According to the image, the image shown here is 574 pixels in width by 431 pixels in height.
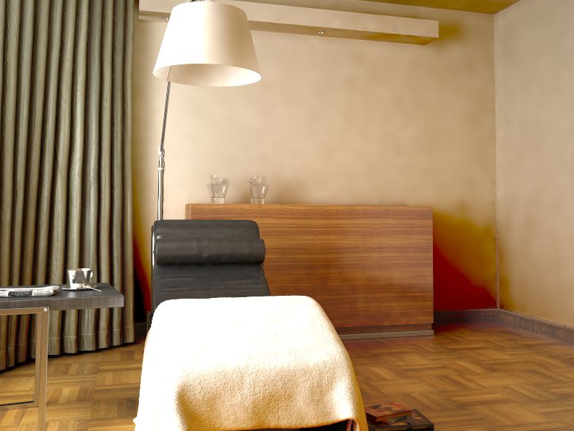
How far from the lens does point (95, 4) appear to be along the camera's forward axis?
12.9ft

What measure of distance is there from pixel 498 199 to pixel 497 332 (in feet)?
3.56

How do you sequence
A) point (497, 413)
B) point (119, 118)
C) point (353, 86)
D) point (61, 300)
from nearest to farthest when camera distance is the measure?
point (61, 300) → point (497, 413) → point (119, 118) → point (353, 86)

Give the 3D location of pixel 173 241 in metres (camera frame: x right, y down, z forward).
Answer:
(-0.57, 0.13, 3.30)

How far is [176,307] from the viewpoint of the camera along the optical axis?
2.33 metres

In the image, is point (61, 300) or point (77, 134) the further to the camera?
point (77, 134)

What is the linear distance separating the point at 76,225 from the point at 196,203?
2.37 feet

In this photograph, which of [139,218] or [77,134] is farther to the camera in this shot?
[139,218]

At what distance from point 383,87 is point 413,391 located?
2.53 meters

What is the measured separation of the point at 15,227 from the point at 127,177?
83cm

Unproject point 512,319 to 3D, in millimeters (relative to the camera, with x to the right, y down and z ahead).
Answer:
(1723, 790, 4863)

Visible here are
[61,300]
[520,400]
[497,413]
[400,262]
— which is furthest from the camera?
[400,262]

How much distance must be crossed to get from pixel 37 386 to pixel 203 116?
223 centimetres

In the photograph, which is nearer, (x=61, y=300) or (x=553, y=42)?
(x=61, y=300)

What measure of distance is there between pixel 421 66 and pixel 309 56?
0.91 metres

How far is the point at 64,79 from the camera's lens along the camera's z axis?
3.76 m

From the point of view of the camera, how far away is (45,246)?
371 centimetres

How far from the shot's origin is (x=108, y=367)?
3.58m

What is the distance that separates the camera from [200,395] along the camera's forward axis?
1.96 m

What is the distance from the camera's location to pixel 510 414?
271cm

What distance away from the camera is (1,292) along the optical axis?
2.44 m

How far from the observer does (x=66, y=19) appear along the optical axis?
3753 millimetres

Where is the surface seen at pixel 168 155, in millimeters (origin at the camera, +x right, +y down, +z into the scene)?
(-818, -416, 4449)
